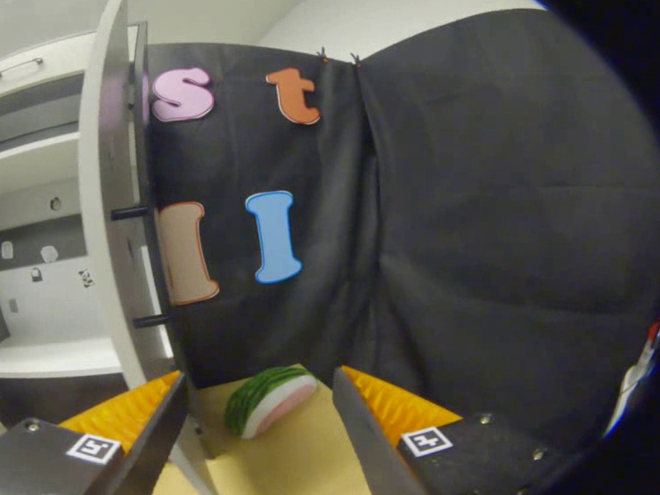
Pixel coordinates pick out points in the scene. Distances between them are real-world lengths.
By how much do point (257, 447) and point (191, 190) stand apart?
33.32 inches

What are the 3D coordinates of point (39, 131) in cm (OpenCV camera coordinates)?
(-72.4, -38.0, 39.0)

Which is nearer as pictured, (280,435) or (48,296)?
(48,296)

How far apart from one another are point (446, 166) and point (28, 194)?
1206 millimetres

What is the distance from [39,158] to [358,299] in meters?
1.09

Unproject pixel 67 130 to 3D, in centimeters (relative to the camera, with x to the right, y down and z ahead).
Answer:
(-65.6, -37.7, 44.8)

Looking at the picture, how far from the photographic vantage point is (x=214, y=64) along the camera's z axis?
2.271 ft

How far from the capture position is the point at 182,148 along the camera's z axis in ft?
2.19

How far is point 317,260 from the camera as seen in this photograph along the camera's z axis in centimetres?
96.1

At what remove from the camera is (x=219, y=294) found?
0.78 metres

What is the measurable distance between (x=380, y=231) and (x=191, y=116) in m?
0.80

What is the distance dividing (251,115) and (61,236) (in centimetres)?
68.3

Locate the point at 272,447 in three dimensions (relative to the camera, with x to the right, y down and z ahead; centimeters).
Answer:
(-11.5, 63.0, 60.1)

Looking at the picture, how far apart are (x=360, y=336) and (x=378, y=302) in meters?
0.17

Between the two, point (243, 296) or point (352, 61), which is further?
point (352, 61)

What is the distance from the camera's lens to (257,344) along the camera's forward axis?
34.22 inches

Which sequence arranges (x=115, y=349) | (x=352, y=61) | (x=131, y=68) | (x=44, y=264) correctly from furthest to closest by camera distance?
(x=352, y=61), (x=44, y=264), (x=131, y=68), (x=115, y=349)

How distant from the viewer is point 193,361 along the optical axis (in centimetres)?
77.0

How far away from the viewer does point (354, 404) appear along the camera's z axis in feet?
0.36

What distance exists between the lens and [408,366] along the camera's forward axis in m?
1.06

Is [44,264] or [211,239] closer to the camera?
[44,264]

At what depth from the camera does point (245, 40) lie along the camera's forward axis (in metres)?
1.61

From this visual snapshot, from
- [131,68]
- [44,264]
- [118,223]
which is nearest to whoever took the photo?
[118,223]
